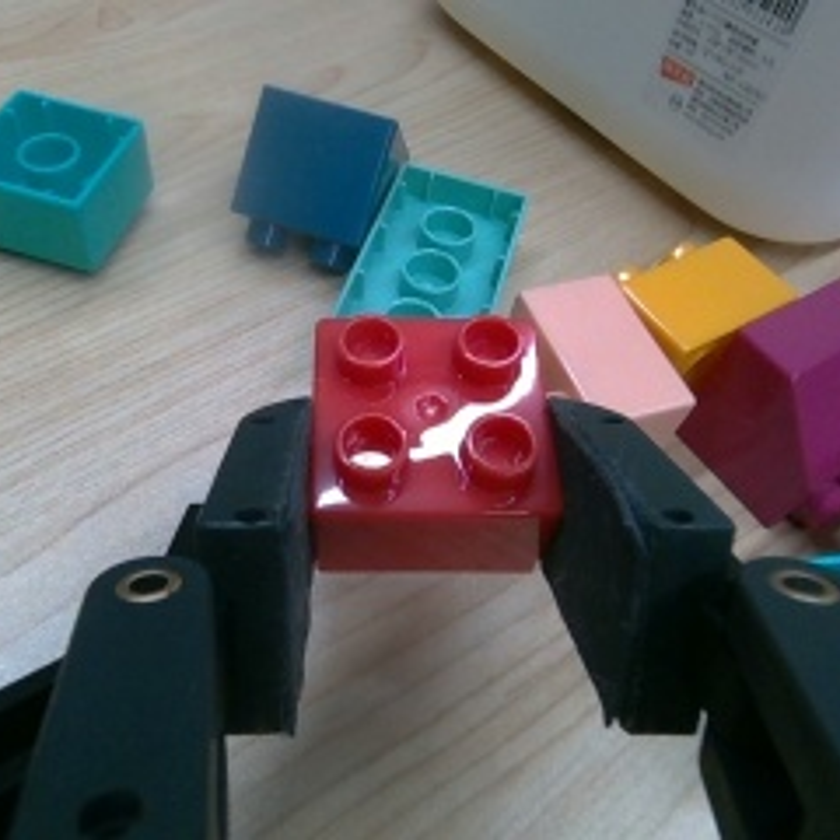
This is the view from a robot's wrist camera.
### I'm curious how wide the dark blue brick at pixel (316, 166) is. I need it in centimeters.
roughly 3.3 cm

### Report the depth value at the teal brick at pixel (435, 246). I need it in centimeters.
Its depth is about 17.4 cm.

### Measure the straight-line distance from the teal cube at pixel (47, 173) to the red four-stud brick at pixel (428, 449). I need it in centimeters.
That's roughly 11.5 cm.

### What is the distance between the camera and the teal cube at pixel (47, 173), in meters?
Somewhere near 0.162 m.

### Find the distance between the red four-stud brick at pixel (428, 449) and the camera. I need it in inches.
About 3.8 in from the camera.

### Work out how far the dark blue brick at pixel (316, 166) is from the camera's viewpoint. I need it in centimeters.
16.8 cm.

